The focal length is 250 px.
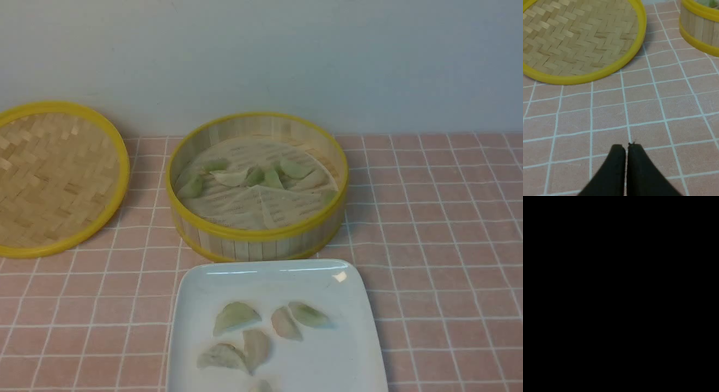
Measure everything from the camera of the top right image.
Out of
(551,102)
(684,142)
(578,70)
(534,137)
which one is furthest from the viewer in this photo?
(578,70)

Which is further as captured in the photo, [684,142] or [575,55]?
[575,55]

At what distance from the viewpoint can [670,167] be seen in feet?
0.857

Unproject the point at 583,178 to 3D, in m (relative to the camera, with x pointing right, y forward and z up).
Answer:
(-0.041, 0.265, -0.086)

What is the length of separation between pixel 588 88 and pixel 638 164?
29.5 centimetres

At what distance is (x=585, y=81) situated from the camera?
0.388 meters

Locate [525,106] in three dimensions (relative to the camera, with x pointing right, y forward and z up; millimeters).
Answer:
(-141, 364, -13)

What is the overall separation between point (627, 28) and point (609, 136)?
0.751ft

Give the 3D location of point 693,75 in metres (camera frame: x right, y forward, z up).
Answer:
(0.109, 0.371, 0.033)

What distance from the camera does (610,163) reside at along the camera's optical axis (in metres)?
0.094

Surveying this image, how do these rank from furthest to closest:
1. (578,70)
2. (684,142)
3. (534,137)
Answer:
(578,70) > (534,137) > (684,142)

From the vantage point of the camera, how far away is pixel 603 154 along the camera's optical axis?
283 millimetres

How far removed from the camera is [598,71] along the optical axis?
391mm

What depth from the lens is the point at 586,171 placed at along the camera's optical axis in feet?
0.886

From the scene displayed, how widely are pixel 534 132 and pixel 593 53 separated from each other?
0.590 ft

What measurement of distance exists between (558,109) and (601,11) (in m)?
0.235

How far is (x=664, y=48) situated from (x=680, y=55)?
1.43 inches

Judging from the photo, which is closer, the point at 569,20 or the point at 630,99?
the point at 630,99

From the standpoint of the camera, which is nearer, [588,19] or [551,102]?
[551,102]

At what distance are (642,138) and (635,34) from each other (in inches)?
8.47

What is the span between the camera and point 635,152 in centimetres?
10.4

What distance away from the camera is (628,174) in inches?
3.91

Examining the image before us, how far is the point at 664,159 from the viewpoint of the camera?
0.880ft
